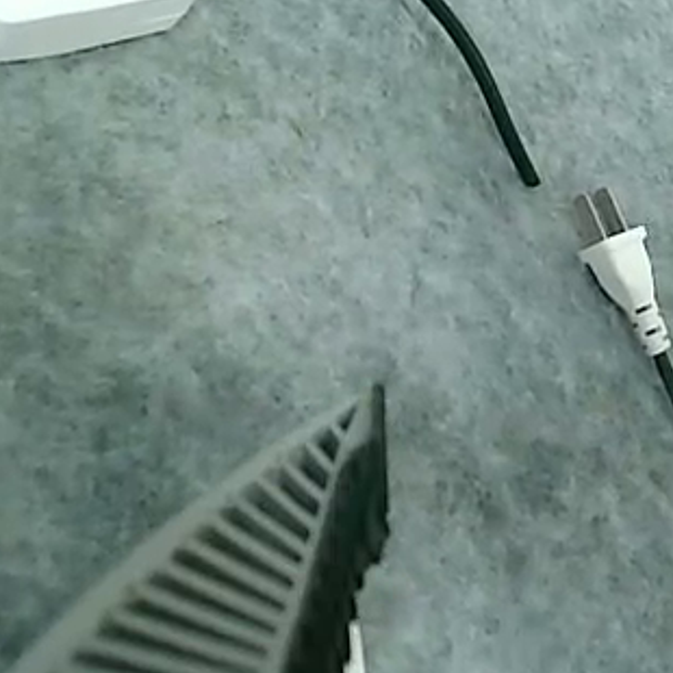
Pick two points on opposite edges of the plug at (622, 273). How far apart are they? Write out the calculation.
Physical span: about 1.3 cm
Edge pixels: (596, 279), (649, 268)
Span in pixels = sqrt((649 - 596)^2 + (279 - 268)^2) = 54 px
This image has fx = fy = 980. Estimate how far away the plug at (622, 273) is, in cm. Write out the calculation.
Depth = focal length * physical span / span in pixels = 980 * 1.3 / 54 = 23.6 cm
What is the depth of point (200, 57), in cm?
18.1
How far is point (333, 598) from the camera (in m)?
0.097
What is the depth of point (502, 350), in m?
0.205
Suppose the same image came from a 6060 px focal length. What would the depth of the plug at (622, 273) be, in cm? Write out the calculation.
Depth = focal length * physical span / span in pixels = 6060 * 1.3 / 54 = 145.9 cm
